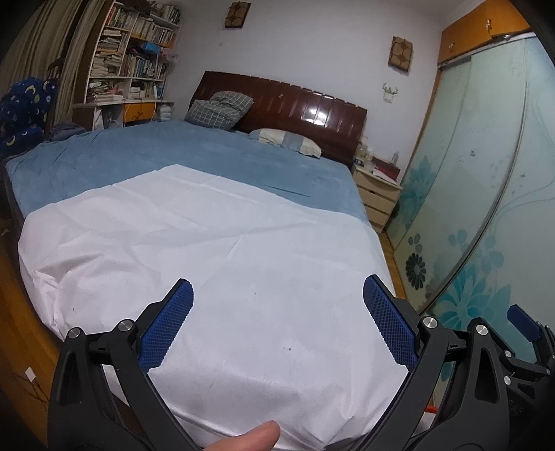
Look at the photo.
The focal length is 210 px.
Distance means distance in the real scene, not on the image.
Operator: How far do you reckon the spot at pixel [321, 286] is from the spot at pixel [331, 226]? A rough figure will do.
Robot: About 26 centimetres
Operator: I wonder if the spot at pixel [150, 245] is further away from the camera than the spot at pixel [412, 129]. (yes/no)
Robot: No
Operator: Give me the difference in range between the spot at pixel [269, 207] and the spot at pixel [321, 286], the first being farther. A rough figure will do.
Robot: About 28 centimetres
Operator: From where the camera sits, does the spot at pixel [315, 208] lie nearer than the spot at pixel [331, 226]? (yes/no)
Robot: No
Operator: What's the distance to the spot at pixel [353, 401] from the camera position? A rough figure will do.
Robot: About 18 centimetres
